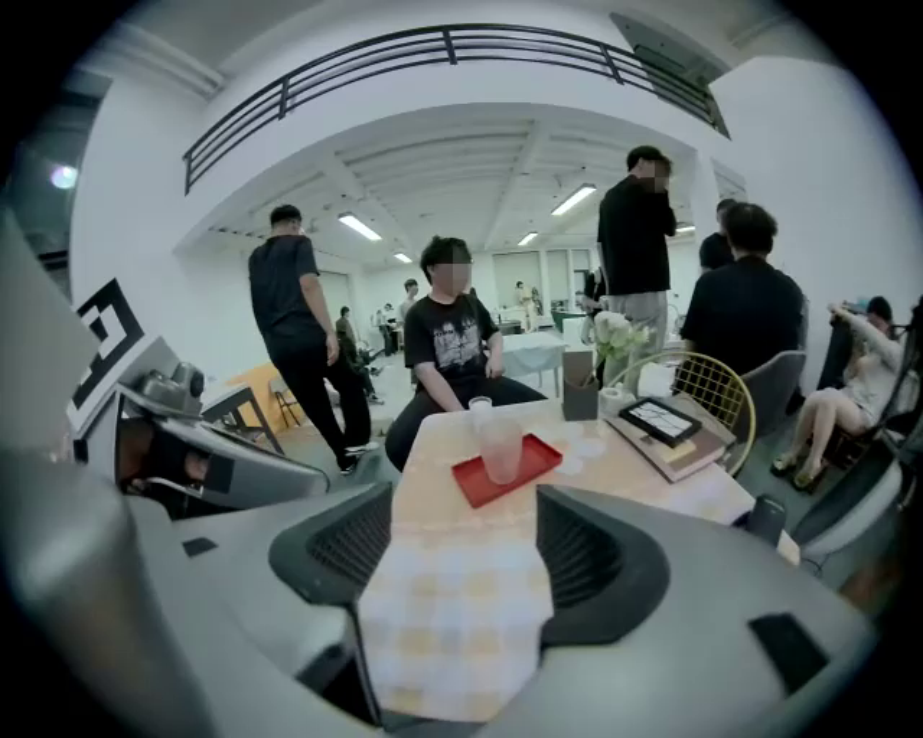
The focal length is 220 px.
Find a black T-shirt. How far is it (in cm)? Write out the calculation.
Location: (447, 336)
Endpoints: (405, 323), (481, 345)
Apparent size = √((481 - 405)² + (345 - 323)²) = 79 px
Real size ≈ 37.0 cm
Depth = focal length · real size / apparent size = 220 · 37.0 / 79 = 103.0 cm
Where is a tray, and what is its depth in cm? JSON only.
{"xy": [540, 457], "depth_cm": 40.6}
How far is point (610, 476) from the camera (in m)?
0.322
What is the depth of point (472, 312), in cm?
101.4
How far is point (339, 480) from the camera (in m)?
1.397
